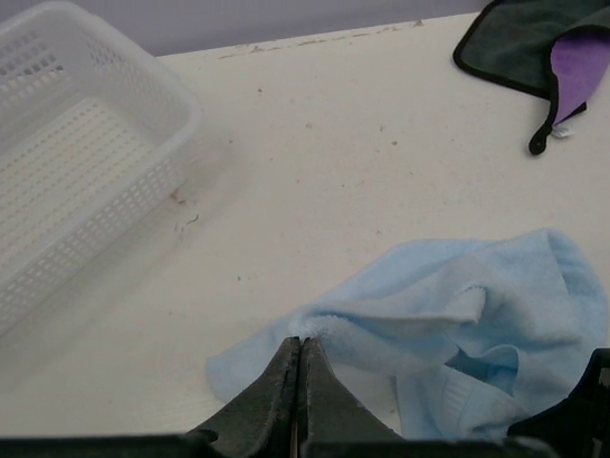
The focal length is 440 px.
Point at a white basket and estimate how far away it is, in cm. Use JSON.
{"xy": [79, 125], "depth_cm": 53.4}
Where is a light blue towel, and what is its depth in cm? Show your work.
Pixel: (476, 369)
Edge pixels: (209, 359), (607, 327)
Apparent size = √((607 - 209)² + (359 - 327)²) = 399 px
Actual size ≈ 37.7 cm
Distance = focal length · actual size / apparent size = 440 · 37.7 / 399 = 41.6 cm
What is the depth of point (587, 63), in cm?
56.2
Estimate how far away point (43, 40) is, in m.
0.490
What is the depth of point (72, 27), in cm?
48.3
